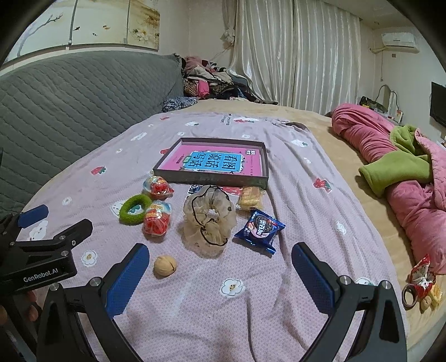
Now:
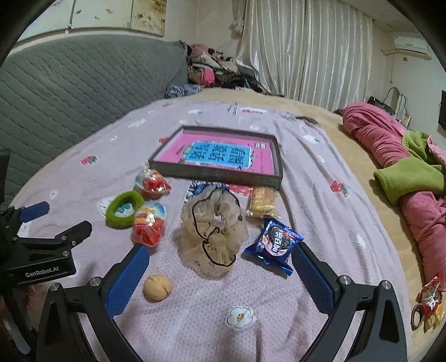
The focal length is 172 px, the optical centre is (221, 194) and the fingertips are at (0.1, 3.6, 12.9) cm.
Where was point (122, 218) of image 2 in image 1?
[133, 216]
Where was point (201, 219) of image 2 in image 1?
[199, 211]
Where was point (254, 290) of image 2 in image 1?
[244, 266]
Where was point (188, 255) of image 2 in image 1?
[190, 240]
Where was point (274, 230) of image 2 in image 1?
[258, 219]
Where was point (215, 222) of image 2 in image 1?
[211, 215]
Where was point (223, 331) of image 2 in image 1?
[219, 299]
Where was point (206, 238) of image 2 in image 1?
[203, 225]
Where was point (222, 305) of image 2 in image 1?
[217, 278]
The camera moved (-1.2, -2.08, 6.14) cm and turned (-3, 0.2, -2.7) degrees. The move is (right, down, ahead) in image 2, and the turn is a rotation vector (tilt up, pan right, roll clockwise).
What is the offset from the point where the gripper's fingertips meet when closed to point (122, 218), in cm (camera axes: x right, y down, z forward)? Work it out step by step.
Match in image 1: (133, 216)
Lens distortion: too large to triangulate
Estimated depth ≈ 24.3 cm
Right of the camera ≈ -16.1 cm
Down from the camera ≈ 3.9 cm
From the fingertips = (right, down, depth) − fingertips = (-16.1, 3.9, 24.3) − (0.1, 3.6, 12.9) = (-16.2, 0.3, 11.4) cm
Would the fingertips close on that exact spot? no
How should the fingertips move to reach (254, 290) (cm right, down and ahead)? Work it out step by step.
Match in image 1: (244, 266)
Lens distortion: too large to triangulate
Estimated depth ≈ 18.2 cm
Right of the camera ≈ 4.1 cm
Down from the camera ≈ 11.6 cm
From the fingertips = (right, down, depth) − fingertips = (4.1, 11.6, 18.2) − (0.1, 3.6, 12.9) = (4.0, 8.0, 5.3) cm
Would the fingertips close on that exact spot? no
